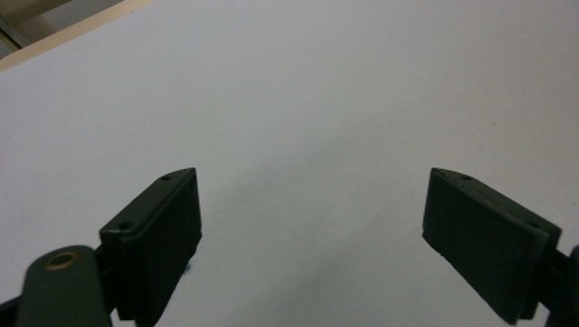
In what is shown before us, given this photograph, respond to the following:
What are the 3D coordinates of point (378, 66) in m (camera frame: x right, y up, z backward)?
(0.069, 0.076, -0.229)

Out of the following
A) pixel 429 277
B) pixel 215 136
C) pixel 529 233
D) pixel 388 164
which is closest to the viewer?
pixel 529 233

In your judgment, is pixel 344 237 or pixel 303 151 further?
pixel 303 151

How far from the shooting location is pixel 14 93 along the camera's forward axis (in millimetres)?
309

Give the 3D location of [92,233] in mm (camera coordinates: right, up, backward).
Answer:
(-129, -46, -192)

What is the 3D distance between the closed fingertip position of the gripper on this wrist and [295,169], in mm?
77

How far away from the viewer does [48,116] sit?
27.5 cm

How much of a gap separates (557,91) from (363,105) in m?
0.118

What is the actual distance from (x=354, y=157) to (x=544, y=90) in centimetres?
12.9

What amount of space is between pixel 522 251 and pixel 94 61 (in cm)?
38.2

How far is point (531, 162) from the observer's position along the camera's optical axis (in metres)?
0.163

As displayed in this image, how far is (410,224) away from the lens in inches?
6.18

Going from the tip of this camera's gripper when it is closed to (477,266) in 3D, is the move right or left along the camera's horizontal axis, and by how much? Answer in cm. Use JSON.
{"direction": "right", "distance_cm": 4.0}

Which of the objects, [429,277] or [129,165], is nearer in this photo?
[429,277]

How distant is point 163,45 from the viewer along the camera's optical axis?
0.305m

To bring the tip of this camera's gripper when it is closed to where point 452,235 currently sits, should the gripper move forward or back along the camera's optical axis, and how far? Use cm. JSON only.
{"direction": "back", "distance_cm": 2.8}

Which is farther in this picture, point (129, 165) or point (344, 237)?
point (129, 165)

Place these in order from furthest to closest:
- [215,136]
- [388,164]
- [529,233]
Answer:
[215,136], [388,164], [529,233]

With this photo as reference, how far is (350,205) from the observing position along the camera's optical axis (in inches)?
6.68

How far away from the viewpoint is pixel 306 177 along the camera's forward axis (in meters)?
0.185

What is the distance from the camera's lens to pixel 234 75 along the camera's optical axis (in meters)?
0.256

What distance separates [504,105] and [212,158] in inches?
7.67

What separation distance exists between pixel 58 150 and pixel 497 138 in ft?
1.066

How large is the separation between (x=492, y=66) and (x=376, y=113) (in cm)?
9.1

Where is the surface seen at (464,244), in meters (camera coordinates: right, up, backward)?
(0.048, -0.022, -0.081)

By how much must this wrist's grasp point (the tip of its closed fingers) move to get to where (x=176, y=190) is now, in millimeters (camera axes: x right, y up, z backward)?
(-42, 0, 29)

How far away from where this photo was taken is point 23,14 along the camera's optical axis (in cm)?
200.8
